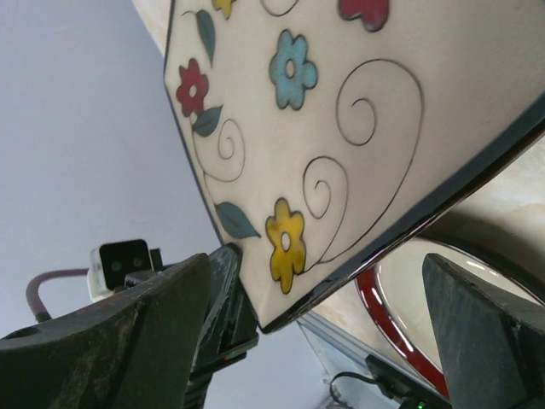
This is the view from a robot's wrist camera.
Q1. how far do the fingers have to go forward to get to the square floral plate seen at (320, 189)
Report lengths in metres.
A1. 0.022m.

